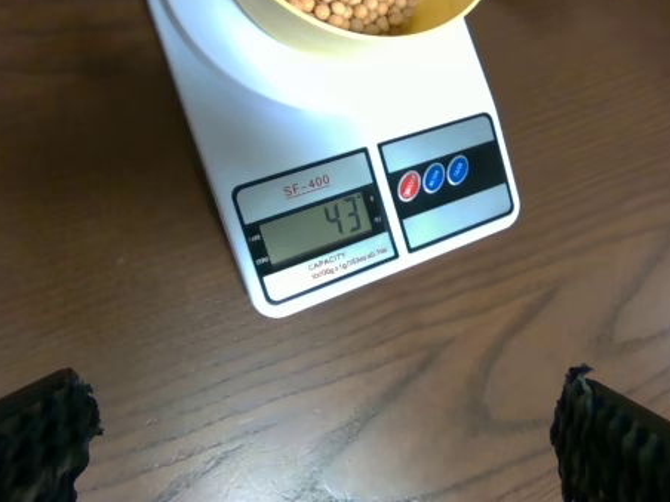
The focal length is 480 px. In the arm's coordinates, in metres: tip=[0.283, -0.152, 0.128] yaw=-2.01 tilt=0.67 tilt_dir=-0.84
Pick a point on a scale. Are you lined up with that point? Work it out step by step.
Scale: at (340, 132)
Spot straight below the gripper: (240, 349)
Error right in the image ≈ 0.038 m
Error up in the image ≈ 0.100 m
Image right, in the arm's axes = (cos(yaw), sin(yaw)) = (cos(-2.01), sin(-2.01)) = (-0.425, -0.905)
Image up, in the arm's axes = (-sin(yaw), cos(yaw)) = (0.905, -0.425)
Move = error right × image right + error up × image up = 0.038 × (-0.425, -0.905) + 0.100 × (0.905, -0.425) = (0.074, -0.077) m
New position = tip + move = (0.283, -0.152) + (0.074, -0.077) = (0.357, -0.229) m
Length of the move = √(0.074² + (-0.077)²) = 0.107 m
Lined up (within 0.02 m)? 0.107 ≥ 0.02, so no
